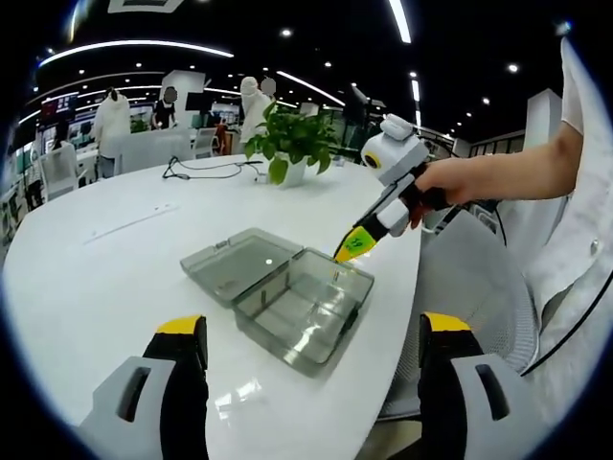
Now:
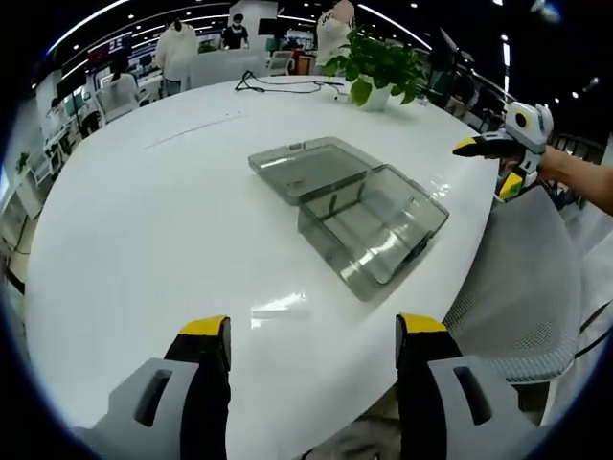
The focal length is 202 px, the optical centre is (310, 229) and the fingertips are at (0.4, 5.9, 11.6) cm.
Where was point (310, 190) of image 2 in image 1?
[240, 291]
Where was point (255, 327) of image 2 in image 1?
[224, 418]
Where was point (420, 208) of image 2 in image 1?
[347, 278]
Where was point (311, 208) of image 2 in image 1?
[242, 309]
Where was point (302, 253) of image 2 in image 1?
[245, 347]
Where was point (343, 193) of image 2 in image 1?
[271, 285]
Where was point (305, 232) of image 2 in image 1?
[243, 329]
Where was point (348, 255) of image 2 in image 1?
[283, 345]
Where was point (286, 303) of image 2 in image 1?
[244, 393]
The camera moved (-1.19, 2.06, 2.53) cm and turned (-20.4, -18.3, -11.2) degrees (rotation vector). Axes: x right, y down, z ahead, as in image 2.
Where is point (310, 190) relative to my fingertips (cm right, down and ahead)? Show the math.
In image 1: (240, 291)
Lens distortion: too large to triangulate
Depth ≈ 23.0 cm
Right of the camera = (x - centre x) × depth / focal length = (310 - 310) × 23.0 / 202 = 0.0 cm
Down from the camera = (y - centre y) × depth / focal length = (190 - 229) × 23.0 / 202 = -4.4 cm
From the fingertips = (right, down, depth) - fingertips = (0.0, -4.4, 23.0) - (0.4, 5.9, 11.6) = (-0.4, -10.3, 11.4) cm
Between the fingers? no
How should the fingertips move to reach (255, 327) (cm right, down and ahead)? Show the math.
In image 1: (224, 418)
Lens distortion: too large to triangulate
Depth ≈ 15.4 cm
Right of the camera ≈ -4.8 cm
Down from the camera ≈ 8.4 cm
From the fingertips = (right, down, depth) - fingertips = (-4.8, 8.4, 15.4) - (0.4, 5.9, 11.6) = (-5.2, 2.5, 3.8) cm
Between the fingers? no
